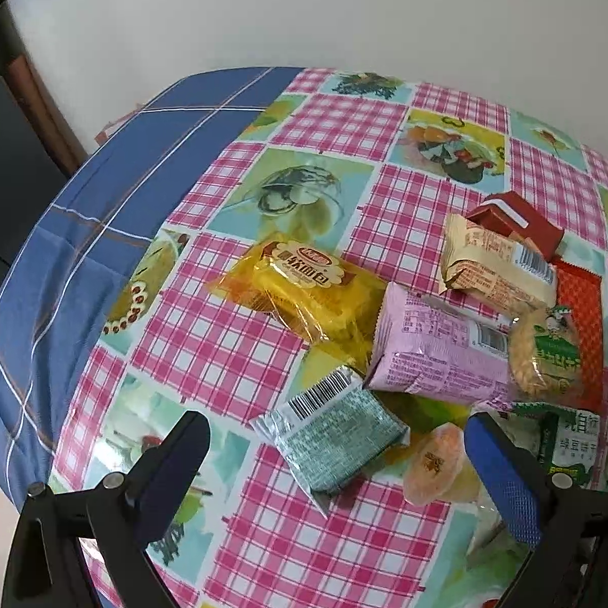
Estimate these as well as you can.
Question: Suppose the picture is mirrored top-to-bottom. Is the barcode packet near (332, 427) then to the right or left of the pink packet near (431, 352)? Return JSON.
Answer: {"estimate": "left"}

Question: If the barcode packet near (332, 427) were pushed sideways until it fit snugly against the pink packet near (431, 352), which way would it travel in the photo, right or left? Return JSON.
Answer: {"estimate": "right"}

